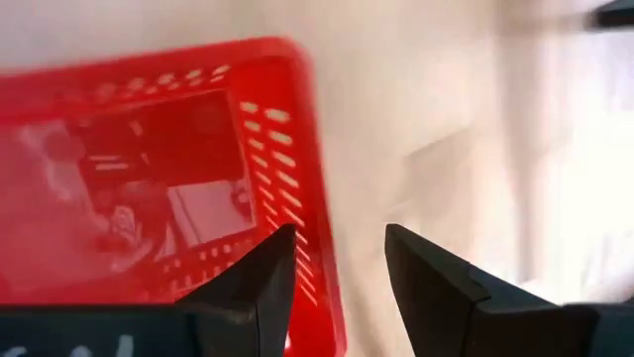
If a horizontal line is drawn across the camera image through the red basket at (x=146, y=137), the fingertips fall below it.
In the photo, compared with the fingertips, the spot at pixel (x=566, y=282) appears lower.
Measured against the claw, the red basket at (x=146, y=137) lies left.
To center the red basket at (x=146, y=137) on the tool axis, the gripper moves 75 mm left and 28 mm up.
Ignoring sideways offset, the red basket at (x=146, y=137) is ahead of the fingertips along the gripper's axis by 24 mm.
